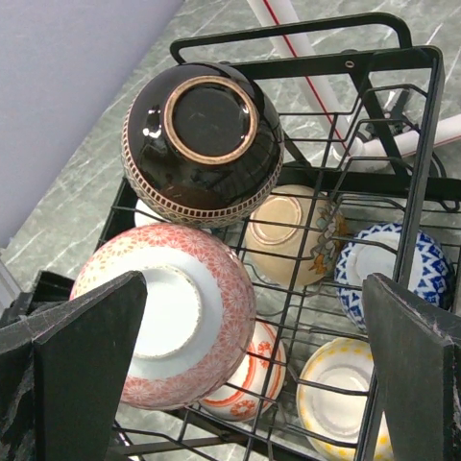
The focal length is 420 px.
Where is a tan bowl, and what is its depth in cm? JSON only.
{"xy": [283, 210], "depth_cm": 42.8}
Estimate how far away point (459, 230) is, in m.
0.41
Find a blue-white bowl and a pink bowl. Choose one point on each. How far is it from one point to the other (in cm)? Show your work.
Blue-white bowl: at (365, 259), depth ~ 38.2 cm
Pink bowl: at (195, 333), depth ~ 21.3 cm
Gap across the image ~ 12.8 cm
Depth gap = 38.2 - 21.3 = 16.9 cm
Straight-line distance = sqrt(gap across the image**2 + depth gap**2) = sqrt(12.8**2 + 16.9**2) = 21.2 cm
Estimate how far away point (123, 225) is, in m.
0.30
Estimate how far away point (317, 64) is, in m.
0.27
